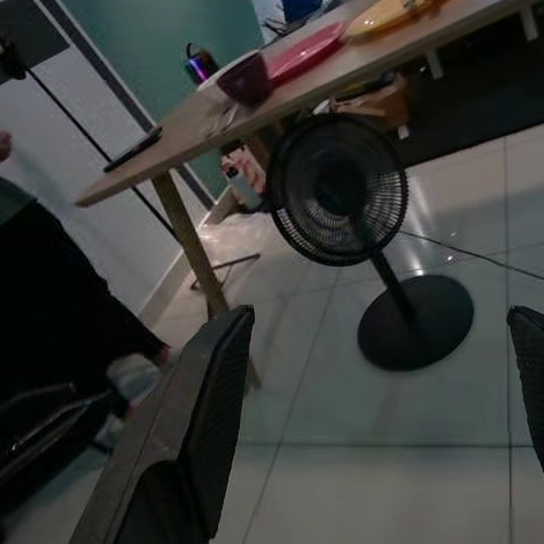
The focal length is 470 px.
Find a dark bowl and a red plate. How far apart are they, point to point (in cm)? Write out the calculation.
Dark bowl: pixel (245, 82), depth ~ 79.6 cm
Red plate: pixel (312, 50), depth ~ 80.7 cm
Offset across the image ~ 12.8 cm
Depth offset = 80.7 - 79.6 = 1.1 cm
Distance = sqrt(offset across the image**2 + depth offset**2) = sqrt(12.8**2 + 1.1**2) = 12.8 cm
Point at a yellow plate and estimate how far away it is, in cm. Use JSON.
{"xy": [405, 7], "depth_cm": 71.4}
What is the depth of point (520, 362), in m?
0.106
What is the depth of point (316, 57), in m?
0.802
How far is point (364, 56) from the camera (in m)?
0.698
